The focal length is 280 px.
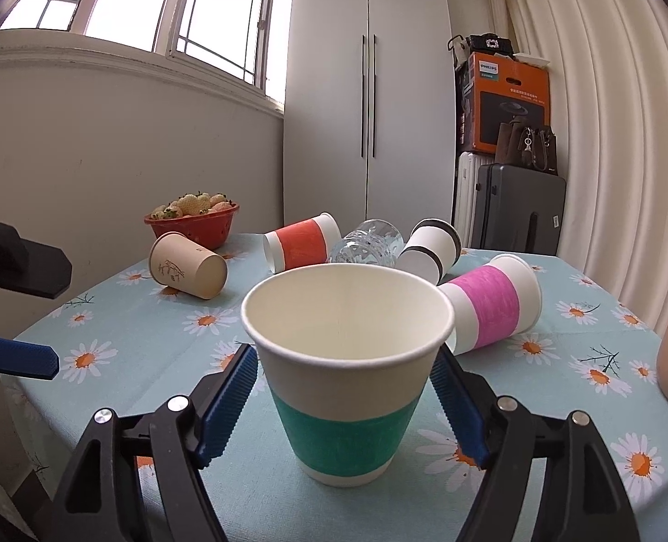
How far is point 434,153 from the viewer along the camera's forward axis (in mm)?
1429

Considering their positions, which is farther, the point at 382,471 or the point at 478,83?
the point at 478,83

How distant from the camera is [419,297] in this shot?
113mm

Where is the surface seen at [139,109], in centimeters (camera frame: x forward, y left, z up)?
(56.6, 56.1, 46.6)

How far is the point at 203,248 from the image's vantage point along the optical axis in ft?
0.980

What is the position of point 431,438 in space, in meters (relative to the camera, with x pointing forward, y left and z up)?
(0.133, -0.055, -0.095)

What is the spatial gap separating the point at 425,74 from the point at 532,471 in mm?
1758

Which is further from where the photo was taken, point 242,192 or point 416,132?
point 416,132

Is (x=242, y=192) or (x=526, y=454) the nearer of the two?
(x=526, y=454)

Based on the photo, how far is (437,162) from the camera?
4.740ft

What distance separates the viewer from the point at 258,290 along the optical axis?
0.107 meters

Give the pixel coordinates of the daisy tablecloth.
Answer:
[262,514]

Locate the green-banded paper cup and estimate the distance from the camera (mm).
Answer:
[347,381], 71 mm

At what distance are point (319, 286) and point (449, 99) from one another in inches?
65.68

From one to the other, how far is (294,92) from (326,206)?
29.42 inches

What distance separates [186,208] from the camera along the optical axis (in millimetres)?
421

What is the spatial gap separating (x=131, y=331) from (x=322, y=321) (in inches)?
8.72

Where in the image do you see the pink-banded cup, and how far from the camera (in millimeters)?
(494, 307), 182 millimeters

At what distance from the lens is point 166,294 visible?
0.305 m

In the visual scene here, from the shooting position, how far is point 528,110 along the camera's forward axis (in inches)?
38.66
